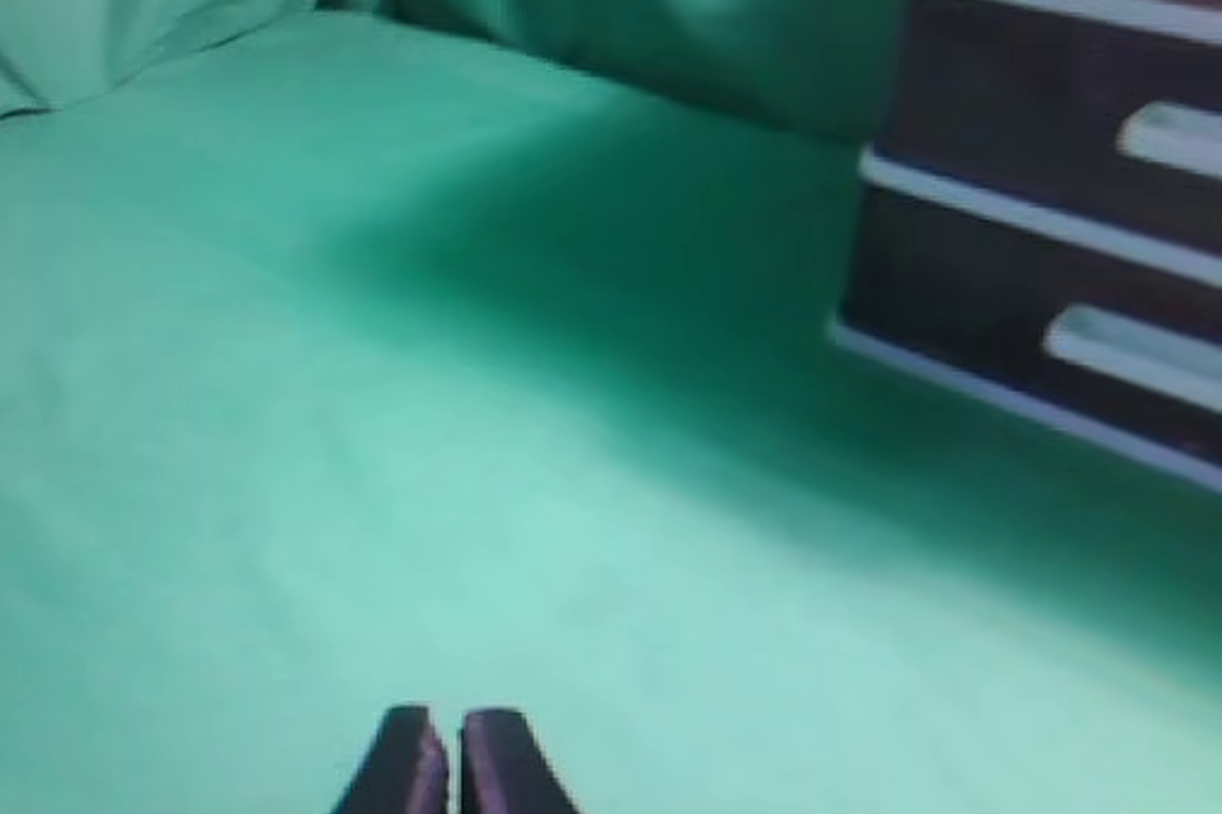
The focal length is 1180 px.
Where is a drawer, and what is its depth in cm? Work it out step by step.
Pixel: (1073, 117)
Endpoints: (1047, 204), (1090, 23)
Size in pixels = √((1090 − 1047)² + (204 − 23)²) = 186 px
Actual size ≈ 7.8 cm
Distance from the camera = focal length × actual size ÷ size in pixels = 1180 × 7.8 ÷ 186 = 49.5 cm
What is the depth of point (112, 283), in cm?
71.5
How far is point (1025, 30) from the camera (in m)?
0.51
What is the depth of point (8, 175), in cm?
83.2
